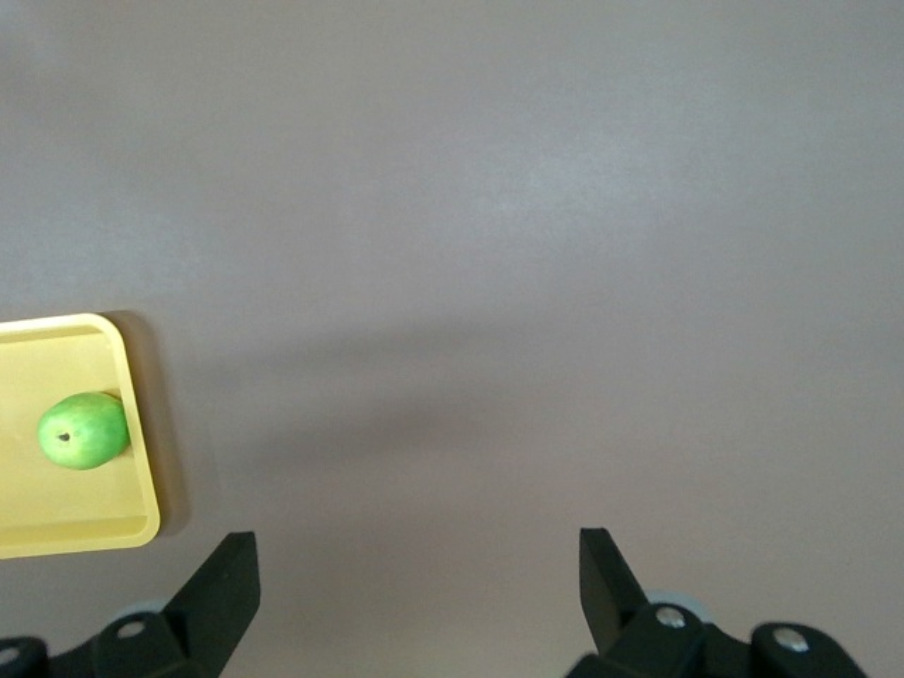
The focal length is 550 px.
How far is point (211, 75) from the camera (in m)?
0.544
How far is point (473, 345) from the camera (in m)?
0.575
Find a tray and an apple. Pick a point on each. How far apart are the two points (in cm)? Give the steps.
Tray: at (69, 521), depth: about 63.5 cm
Apple: at (85, 431), depth: about 54.5 cm
Offset in the image plane: about 14.5 cm
Depth offset = 63.5 - 54.5 = 9.0 cm
Total distance = sqrt(offset in the image plane^2 + depth offset^2) = sqrt(14.5^2 + 9.0^2) = 17.1 cm
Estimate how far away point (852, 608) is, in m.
0.600
